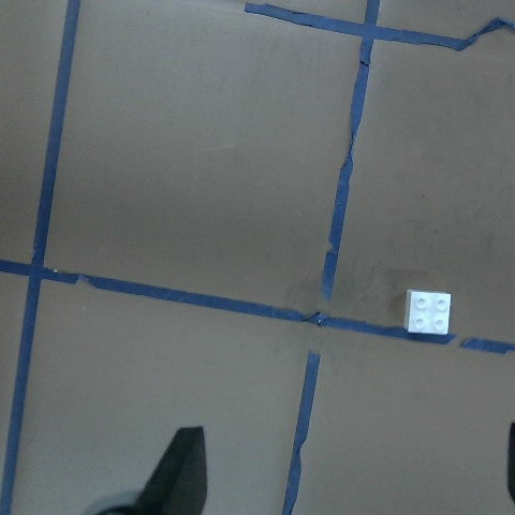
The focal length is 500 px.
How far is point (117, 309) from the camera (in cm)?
41.5
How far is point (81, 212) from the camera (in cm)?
41.1
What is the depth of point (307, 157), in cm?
41.0
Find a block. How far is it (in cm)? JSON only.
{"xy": [428, 308], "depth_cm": 39.6}
